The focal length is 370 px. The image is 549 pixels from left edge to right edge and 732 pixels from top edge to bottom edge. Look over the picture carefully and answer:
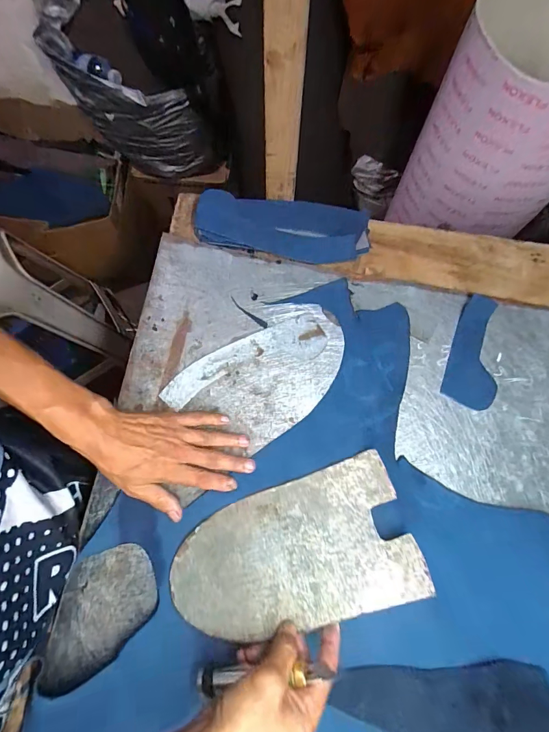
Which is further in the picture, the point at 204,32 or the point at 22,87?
the point at 22,87

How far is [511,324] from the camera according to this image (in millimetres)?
479

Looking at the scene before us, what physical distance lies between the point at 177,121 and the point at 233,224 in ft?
2.68

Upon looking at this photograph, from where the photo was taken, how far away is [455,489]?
43.1 cm

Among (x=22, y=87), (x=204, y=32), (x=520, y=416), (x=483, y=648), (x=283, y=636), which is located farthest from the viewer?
(x=22, y=87)

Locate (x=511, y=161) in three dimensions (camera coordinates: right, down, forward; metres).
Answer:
(0.394, -0.341, 0.620)

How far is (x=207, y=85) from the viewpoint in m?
1.12

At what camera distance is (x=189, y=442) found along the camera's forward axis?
411mm

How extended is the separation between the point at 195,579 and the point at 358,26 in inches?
46.60

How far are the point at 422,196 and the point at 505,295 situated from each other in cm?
43.7

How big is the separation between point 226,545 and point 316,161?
1.34 meters

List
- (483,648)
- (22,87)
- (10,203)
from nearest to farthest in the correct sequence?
(483,648)
(22,87)
(10,203)

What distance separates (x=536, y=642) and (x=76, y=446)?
1.679ft

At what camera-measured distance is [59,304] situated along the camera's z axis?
998mm

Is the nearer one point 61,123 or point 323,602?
point 323,602

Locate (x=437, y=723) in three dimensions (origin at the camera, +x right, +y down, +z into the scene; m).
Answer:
(0.163, 0.357, 0.372)

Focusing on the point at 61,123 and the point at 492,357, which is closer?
the point at 492,357

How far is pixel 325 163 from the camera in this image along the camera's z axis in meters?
1.35

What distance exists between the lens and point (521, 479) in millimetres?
436

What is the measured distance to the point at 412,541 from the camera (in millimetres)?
393

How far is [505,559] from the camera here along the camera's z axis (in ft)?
1.35

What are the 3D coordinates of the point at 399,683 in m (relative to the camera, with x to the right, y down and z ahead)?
(0.127, 0.323, 0.379)

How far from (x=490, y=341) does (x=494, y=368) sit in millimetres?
35
